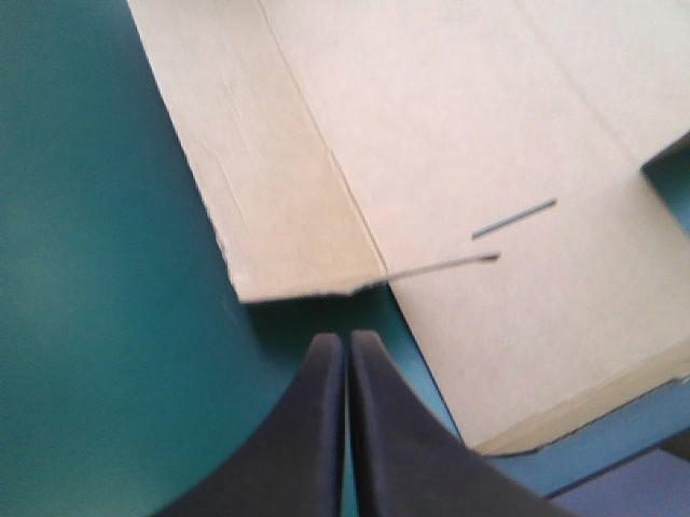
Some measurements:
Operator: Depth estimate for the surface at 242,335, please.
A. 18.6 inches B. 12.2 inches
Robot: B.
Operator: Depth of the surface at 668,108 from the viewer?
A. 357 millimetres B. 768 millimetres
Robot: A.
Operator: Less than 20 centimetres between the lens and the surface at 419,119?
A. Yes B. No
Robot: B.
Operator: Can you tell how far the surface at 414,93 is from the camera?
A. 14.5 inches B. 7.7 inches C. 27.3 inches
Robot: A.
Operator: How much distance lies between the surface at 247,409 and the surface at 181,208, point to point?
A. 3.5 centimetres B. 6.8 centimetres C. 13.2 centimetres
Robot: C.
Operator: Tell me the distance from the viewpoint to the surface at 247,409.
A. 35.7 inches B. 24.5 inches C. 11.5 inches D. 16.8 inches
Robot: C.
